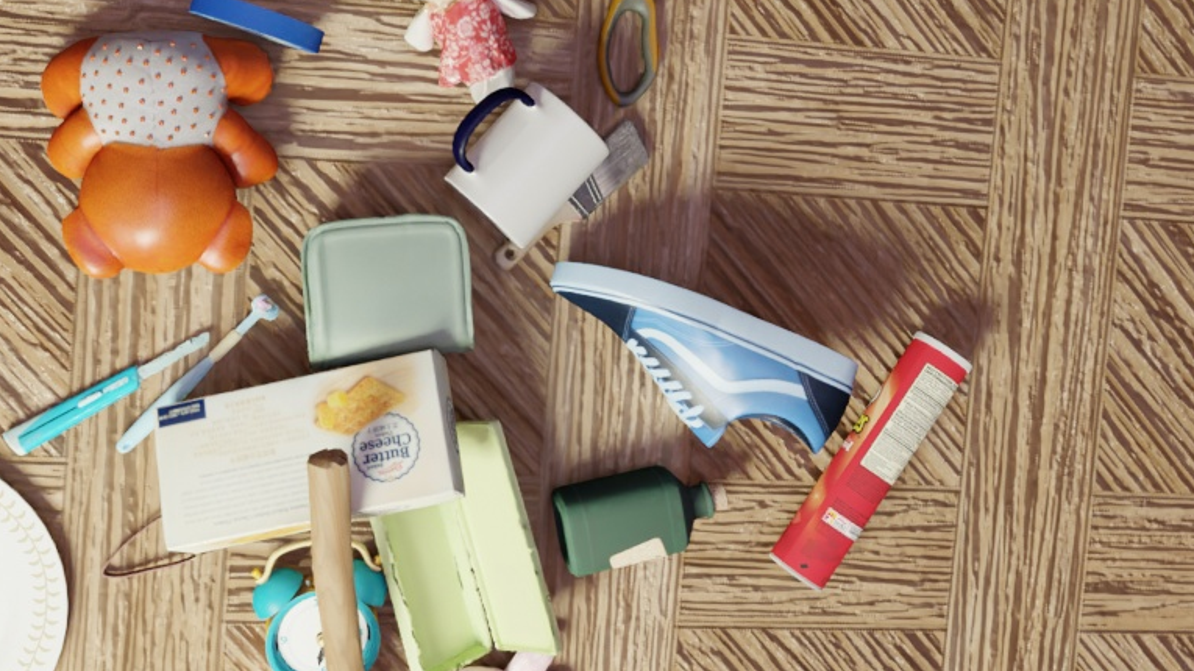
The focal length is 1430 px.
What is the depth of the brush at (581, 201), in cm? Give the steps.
Edges: (640, 130), (501, 269)
Real size across the view ≈ 15.1 cm
Size in pixels = √((640 - 501)² + (269 - 130)²) = 197 px
Distance from the camera = focal length × real size / size in pixels = 1430 × 15.1 / 197 = 109.6 cm
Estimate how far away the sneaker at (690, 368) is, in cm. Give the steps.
Edges: (550, 287), (844, 411)
Real size across the view ≈ 23.8 cm
Size in pixels = √((844 - 550)² + (411 - 287)²) = 319 px
Distance from the camera = focal length × real size / size in pixels = 1430 × 23.8 / 319 = 106.7 cm
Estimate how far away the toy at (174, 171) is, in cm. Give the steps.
Edges: (158, 32), (158, 274)
Real size across the view ≈ 17.1 cm
Size in pixels = 274 - 32 = 242 px
Distance from the camera = focal length × real size / size in pixels = 1430 × 17.1 / 242 = 101.0 cm
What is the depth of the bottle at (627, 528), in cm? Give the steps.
Edges: (557, 534), (722, 498)
Real size across the view ≈ 13.0 cm
Size in pixels = √((722 - 557)² + (534 - 498)²) = 169 px
Distance from the camera = focal length × real size / size in pixels = 1430 × 13.0 / 169 = 110.0 cm
